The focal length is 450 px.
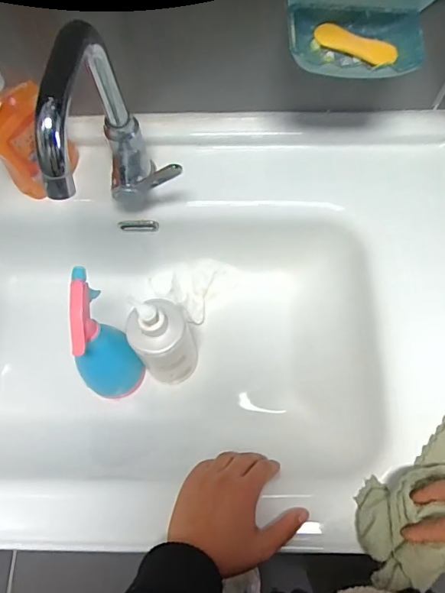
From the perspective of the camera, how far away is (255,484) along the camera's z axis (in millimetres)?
442

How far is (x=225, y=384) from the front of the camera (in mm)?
697

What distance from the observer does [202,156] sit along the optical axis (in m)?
0.620

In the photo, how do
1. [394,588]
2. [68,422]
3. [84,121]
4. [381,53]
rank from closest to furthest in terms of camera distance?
[394,588], [381,53], [84,121], [68,422]

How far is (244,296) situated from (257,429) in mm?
203

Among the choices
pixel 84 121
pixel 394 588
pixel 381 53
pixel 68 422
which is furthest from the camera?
pixel 68 422

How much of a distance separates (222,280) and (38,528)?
17.42 inches

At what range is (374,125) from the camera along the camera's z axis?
58.0 centimetres

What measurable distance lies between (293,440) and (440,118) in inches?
18.57

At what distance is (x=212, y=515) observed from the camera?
0.416 meters

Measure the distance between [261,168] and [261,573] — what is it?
92.9cm

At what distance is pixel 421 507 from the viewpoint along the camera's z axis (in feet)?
1.348

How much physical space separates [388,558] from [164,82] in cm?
60.6

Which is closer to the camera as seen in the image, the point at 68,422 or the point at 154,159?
the point at 154,159

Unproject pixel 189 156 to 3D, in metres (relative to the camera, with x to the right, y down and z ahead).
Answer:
(-0.046, -0.193, 0.615)

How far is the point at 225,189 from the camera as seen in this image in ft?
2.149

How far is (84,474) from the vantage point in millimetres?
668

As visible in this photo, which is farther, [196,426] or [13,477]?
[196,426]

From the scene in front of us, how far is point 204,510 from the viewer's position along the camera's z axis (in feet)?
1.382

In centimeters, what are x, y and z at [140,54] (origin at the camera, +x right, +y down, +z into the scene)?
(-10.5, -30.8, 57.1)

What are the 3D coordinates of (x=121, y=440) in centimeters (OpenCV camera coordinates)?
(-15.6, 22.3, 69.2)

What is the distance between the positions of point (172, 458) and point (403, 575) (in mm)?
392
